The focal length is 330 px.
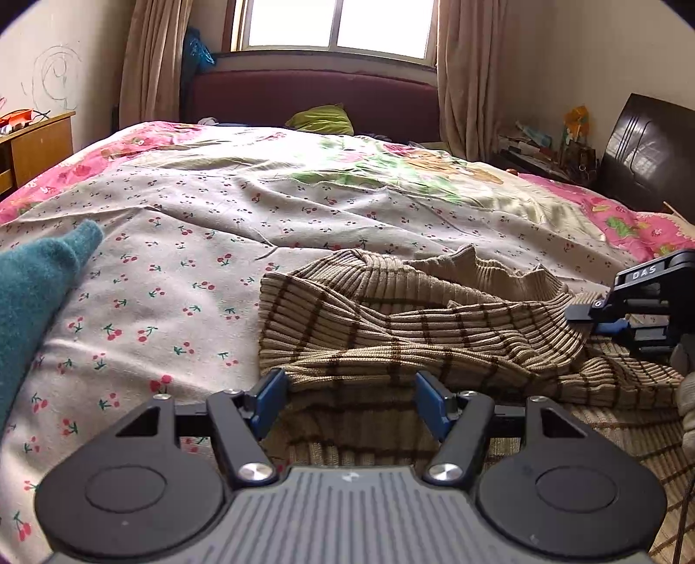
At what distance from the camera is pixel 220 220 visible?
323mm

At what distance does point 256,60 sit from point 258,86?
0.836 feet

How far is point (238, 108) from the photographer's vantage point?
167.1 cm

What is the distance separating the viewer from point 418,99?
167.4 centimetres

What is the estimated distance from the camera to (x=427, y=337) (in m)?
0.21

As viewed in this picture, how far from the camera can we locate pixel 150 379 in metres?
0.16

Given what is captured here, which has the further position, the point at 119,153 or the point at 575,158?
the point at 575,158

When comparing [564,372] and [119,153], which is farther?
[119,153]

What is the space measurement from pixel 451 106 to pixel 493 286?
179.4 cm

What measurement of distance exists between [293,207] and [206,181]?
0.480ft

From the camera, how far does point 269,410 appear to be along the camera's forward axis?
0.360 feet

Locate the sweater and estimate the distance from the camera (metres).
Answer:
(435,330), 0.217 metres

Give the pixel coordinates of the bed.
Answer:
(196, 260)

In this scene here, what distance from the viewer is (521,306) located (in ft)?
0.79

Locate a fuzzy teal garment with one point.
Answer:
(31, 286)

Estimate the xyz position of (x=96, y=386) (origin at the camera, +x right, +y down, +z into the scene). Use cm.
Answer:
(-14.9, 5.0, 14.2)

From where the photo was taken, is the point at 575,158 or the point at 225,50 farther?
the point at 225,50

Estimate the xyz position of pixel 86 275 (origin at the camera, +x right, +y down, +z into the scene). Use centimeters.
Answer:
(-22.9, -2.3, 21.1)

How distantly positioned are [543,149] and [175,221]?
5.888ft

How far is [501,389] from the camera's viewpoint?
0.580ft
